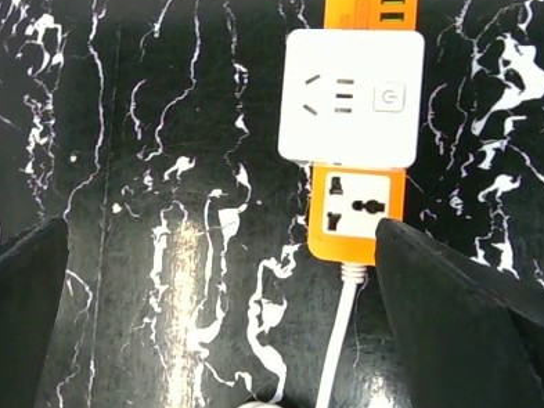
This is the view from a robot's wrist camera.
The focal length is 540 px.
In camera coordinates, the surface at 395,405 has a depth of three hundred twenty-four millimetres.
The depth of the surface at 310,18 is three hundred thirty-two millimetres.
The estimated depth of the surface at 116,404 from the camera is three hundred sixty-one millimetres.
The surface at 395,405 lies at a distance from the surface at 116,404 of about one hundred seventy-eight millimetres.
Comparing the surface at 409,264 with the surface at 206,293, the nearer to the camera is the surface at 409,264.
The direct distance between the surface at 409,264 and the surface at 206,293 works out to two hundred thirty-seven millimetres.
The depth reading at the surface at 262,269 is three hundred thirty-nine millimetres.
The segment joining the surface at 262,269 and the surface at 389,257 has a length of two hundred four millimetres.
